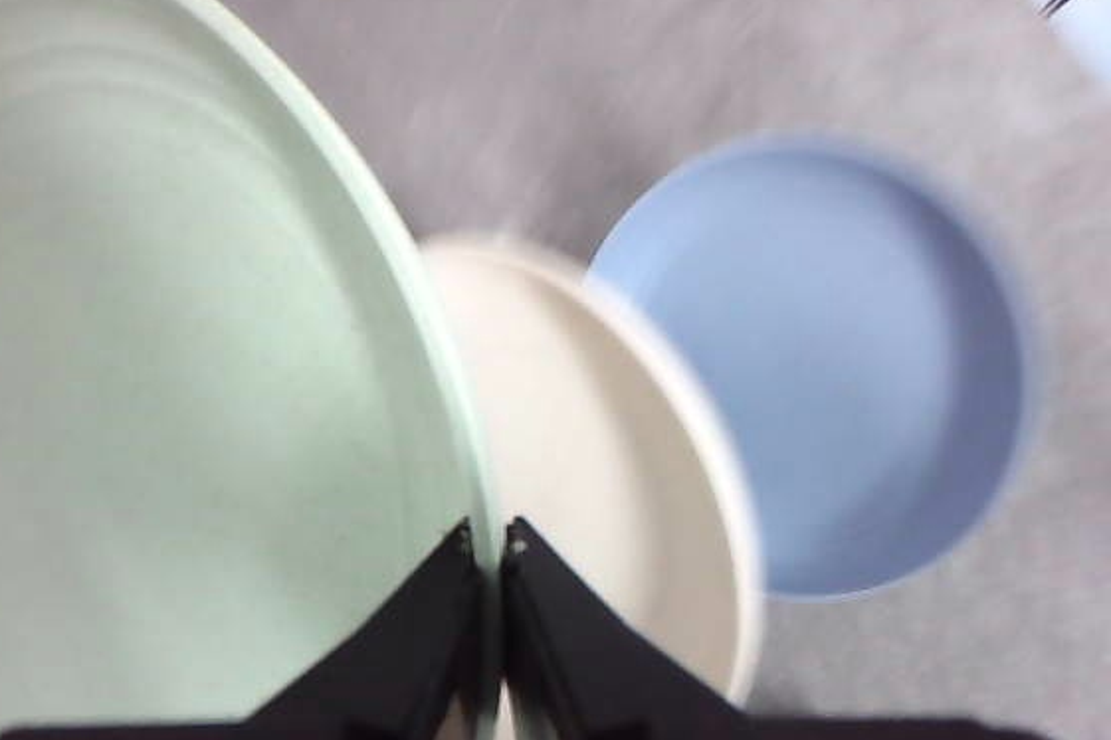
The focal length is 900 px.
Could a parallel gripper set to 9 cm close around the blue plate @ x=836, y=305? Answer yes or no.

no

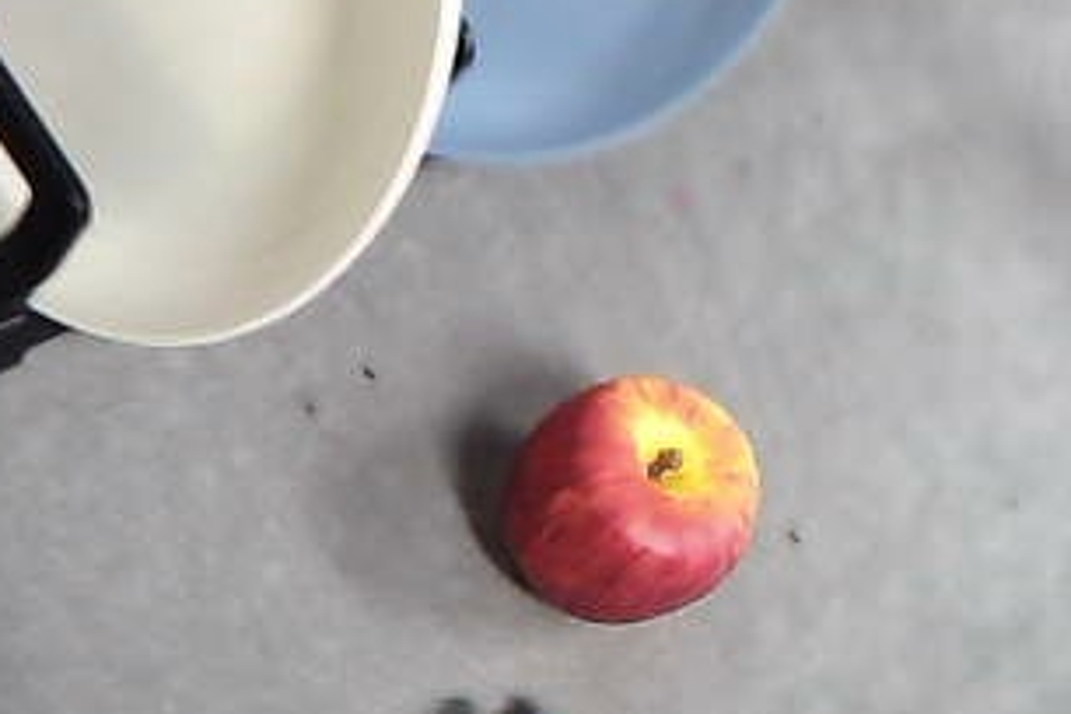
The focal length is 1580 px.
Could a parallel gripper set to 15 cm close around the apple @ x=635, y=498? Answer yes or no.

yes

